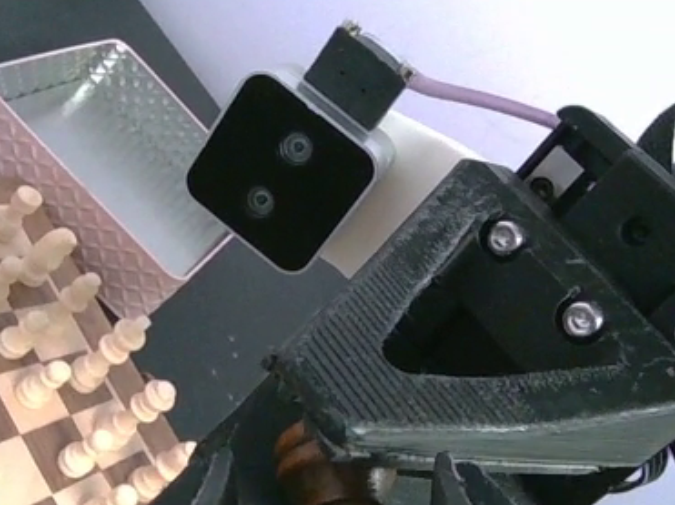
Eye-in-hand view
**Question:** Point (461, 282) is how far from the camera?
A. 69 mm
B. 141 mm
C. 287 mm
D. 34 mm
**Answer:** B. 141 mm

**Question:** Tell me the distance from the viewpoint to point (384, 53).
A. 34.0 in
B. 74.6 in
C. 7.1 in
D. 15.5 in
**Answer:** C. 7.1 in

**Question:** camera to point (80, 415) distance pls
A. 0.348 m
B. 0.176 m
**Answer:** A. 0.348 m

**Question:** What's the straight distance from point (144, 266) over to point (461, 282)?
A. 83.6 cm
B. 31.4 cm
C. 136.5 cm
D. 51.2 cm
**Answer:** B. 31.4 cm

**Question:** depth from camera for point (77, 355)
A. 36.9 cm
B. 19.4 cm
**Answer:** A. 36.9 cm

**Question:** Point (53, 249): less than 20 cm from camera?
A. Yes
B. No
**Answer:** B. No

